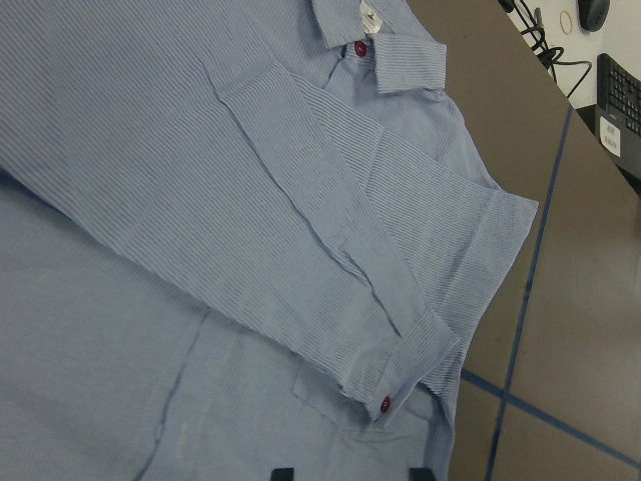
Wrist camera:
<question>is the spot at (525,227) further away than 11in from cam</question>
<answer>Yes.</answer>
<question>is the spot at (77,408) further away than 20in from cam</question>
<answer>No.</answer>
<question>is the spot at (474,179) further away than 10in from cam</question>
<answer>Yes.</answer>
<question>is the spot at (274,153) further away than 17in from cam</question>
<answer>No.</answer>
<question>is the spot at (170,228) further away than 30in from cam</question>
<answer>No.</answer>
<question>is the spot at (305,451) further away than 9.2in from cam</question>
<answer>Yes.</answer>
